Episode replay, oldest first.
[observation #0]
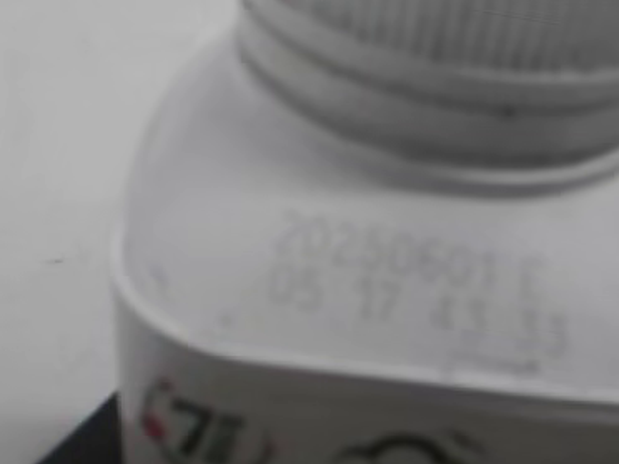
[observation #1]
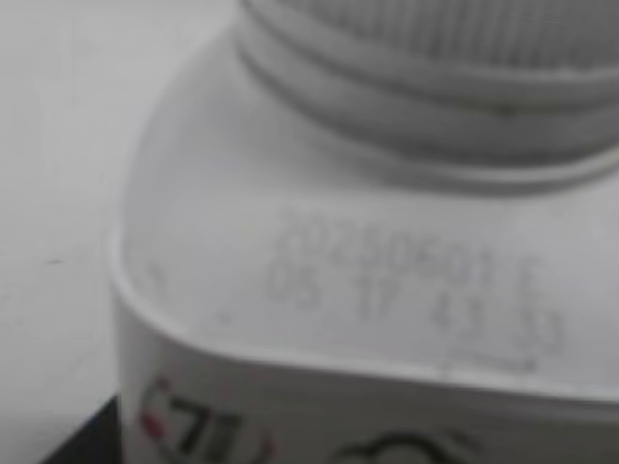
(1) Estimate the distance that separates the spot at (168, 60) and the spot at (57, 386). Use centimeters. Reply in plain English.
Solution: I'd say 12.2 cm.
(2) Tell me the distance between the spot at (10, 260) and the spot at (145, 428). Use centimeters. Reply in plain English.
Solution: Somewhere around 10.4 cm.
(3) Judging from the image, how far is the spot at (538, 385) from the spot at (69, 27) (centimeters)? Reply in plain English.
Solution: I get 20.7 cm.
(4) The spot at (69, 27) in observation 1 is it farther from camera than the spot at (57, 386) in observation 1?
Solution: Yes
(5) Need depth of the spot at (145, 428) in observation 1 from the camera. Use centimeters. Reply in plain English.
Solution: I'd estimate 9.6 cm.
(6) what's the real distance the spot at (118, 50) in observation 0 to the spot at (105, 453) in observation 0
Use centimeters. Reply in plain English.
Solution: Estimated: 18.5 cm.
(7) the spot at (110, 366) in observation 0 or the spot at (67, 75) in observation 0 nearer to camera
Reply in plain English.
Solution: That's the spot at (110, 366) in observation 0.
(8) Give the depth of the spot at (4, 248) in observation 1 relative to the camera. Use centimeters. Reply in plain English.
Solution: It's 18.9 cm away.
